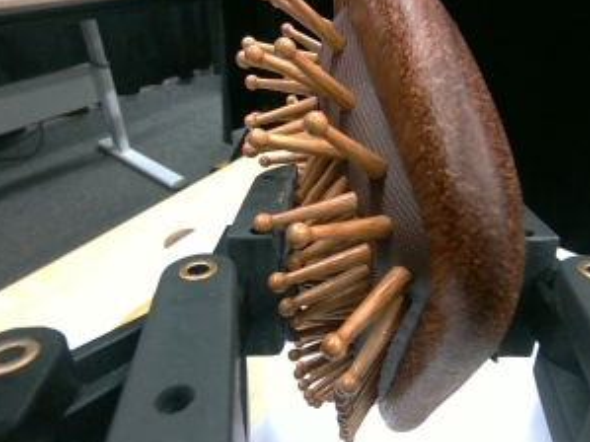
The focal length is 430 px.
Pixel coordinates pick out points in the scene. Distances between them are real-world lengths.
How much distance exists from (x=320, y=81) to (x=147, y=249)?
464mm

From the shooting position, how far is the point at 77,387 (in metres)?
0.070

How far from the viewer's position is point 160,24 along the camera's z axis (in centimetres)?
218.3

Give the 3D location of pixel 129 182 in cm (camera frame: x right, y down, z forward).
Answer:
(-64.3, -15.1, 176.3)

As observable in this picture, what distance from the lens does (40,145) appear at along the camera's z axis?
1.980m

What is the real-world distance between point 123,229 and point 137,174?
133.9 centimetres

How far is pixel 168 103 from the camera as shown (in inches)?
89.73

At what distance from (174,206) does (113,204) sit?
119.1 cm

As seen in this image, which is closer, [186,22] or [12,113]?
[12,113]

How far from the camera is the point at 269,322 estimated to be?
0.299 ft

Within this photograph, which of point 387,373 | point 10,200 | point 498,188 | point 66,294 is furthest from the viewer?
point 10,200

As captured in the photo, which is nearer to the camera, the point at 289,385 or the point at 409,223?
the point at 409,223

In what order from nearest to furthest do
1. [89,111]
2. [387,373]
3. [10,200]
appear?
[387,373]
[10,200]
[89,111]

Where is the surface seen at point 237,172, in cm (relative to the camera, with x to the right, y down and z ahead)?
(-8.2, -7.2, 64.8)

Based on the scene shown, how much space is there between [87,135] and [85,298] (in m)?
1.826

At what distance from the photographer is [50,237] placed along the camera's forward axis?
4.983 feet

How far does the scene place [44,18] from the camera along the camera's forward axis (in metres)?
0.973

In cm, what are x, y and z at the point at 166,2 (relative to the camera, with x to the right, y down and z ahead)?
(-33.0, -56.8, 115.2)

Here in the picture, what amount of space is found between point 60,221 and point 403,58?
1727mm

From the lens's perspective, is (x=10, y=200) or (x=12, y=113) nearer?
(x=12, y=113)

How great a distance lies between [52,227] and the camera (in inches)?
61.38

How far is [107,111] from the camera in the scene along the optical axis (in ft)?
5.648

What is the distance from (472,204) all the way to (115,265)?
0.488 m
